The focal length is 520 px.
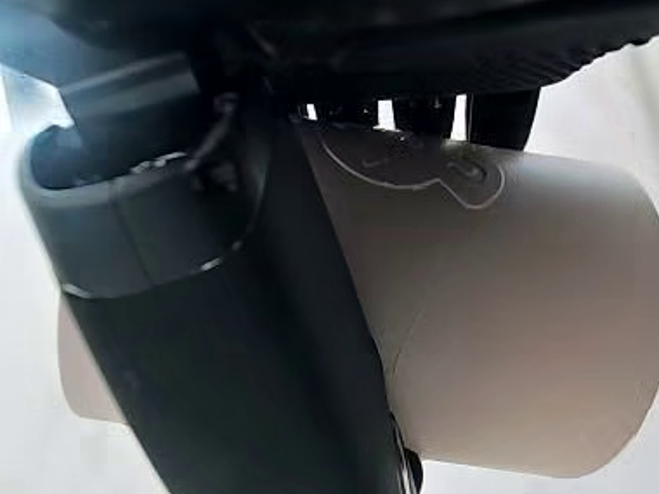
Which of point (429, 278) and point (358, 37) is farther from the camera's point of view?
point (429, 278)

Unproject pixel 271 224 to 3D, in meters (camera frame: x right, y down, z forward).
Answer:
(-0.007, -0.003, 0.061)

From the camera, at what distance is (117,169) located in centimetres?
6.0

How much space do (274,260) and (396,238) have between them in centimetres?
2.6

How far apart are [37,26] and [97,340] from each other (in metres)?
0.035

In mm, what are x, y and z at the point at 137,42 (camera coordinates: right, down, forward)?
(-20, -22, 56)

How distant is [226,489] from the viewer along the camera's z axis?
0.072 meters

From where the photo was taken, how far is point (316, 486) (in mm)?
72

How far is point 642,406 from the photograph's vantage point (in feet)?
0.272

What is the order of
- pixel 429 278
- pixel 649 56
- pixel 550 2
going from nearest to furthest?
pixel 550 2, pixel 429 278, pixel 649 56

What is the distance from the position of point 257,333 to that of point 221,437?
0.052 ft

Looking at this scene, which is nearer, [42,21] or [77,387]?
[42,21]

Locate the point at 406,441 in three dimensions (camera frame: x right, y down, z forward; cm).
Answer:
(1.2, 3.1, 8.3)

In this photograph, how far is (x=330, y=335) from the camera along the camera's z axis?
69mm

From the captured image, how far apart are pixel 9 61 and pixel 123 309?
30mm

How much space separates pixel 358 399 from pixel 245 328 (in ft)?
0.067

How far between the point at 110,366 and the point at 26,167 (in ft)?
0.082

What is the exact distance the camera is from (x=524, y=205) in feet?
0.279

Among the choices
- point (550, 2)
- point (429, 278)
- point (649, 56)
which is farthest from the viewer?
point (649, 56)

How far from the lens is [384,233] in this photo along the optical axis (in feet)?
0.265

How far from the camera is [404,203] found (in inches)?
3.23

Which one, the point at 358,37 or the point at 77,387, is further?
the point at 77,387

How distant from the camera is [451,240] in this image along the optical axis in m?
0.081
